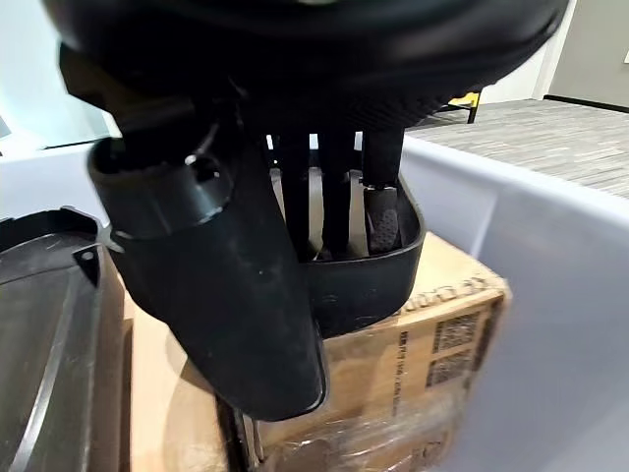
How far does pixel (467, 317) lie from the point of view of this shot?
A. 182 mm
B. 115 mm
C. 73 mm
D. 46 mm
B
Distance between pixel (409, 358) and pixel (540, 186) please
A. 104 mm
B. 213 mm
A
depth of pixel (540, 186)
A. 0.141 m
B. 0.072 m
A
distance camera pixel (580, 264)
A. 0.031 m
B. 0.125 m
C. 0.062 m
B
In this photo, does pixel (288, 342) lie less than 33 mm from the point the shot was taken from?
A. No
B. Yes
A
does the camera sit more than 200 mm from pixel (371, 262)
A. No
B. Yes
A
